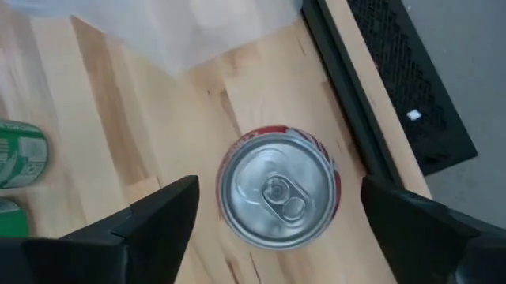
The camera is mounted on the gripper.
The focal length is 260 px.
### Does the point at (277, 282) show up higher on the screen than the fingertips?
no

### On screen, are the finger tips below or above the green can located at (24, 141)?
below

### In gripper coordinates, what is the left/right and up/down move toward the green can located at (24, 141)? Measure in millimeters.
left 224; down 25

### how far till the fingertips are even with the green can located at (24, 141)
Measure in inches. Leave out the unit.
5

